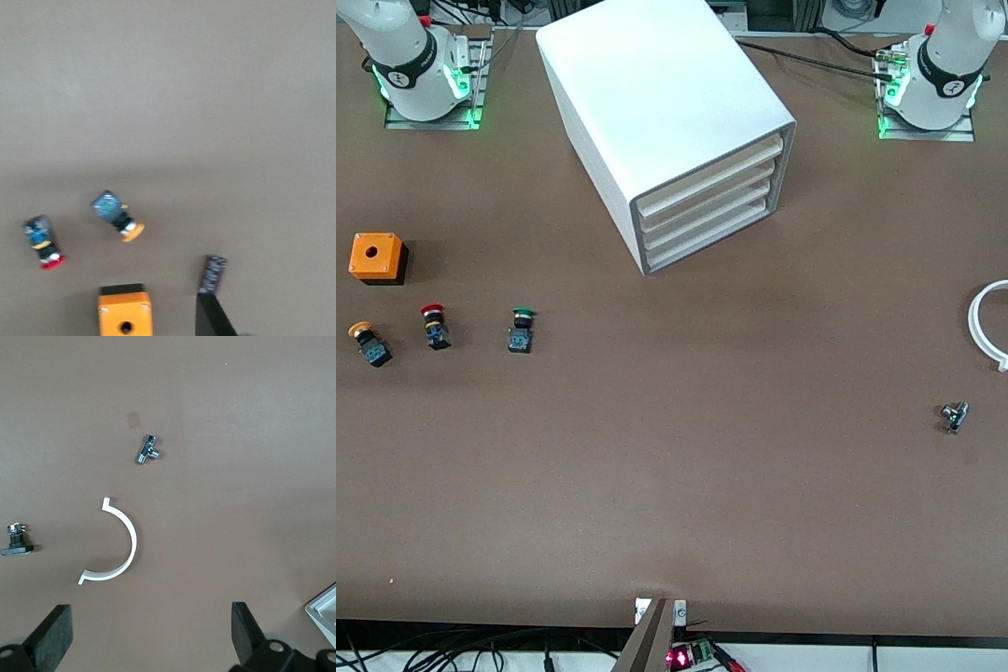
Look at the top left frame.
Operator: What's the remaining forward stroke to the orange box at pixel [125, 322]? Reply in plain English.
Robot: The along-axis distance from the fingertips to the orange box at pixel [125, 322] works out to 35.5 cm.
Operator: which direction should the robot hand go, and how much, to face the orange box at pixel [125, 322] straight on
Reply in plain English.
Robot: To line the gripper up with the orange box at pixel [125, 322], it should move 2.5 cm to the right and 21.3 cm down.
